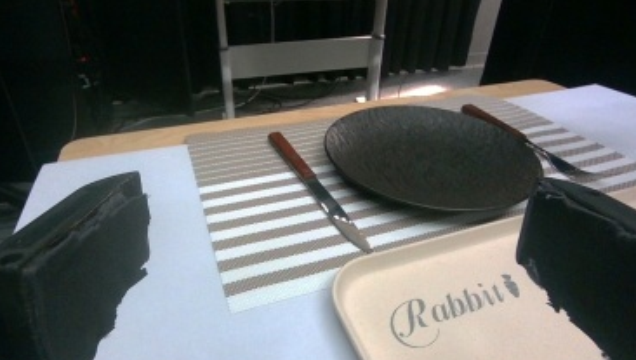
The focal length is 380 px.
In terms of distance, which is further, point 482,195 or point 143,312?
point 482,195

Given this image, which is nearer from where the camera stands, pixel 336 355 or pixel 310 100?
pixel 336 355

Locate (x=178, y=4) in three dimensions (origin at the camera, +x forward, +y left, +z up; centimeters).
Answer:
(142.3, 54.4, 68.3)

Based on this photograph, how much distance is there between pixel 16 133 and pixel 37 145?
0.074 m

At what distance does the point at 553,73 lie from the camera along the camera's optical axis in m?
1.458

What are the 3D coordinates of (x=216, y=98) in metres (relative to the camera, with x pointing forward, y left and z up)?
(2.165, 0.594, 0.476)

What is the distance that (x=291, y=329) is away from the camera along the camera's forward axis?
0.232 meters

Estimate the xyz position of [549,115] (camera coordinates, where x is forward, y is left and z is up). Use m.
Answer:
(0.522, -0.312, 0.087)

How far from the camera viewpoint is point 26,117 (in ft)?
3.827

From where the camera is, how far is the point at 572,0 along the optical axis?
1327 millimetres

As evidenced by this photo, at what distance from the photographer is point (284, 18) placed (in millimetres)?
1976

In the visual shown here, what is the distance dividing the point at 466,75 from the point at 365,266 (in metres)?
2.682

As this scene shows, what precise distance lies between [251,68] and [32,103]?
0.889m

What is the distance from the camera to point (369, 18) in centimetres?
220.2

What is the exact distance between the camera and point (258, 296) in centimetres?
25.1

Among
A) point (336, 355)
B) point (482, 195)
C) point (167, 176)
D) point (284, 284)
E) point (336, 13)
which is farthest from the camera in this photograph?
point (336, 13)

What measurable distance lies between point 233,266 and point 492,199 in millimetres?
221

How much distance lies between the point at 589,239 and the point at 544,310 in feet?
0.710

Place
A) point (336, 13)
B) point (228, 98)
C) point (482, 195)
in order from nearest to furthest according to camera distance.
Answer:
point (482, 195), point (228, 98), point (336, 13)

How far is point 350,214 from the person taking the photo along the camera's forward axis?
1.074 ft

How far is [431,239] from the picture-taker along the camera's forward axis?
0.286 metres

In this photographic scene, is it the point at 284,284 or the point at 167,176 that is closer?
the point at 284,284

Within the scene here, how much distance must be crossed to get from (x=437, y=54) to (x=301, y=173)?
250.1 cm
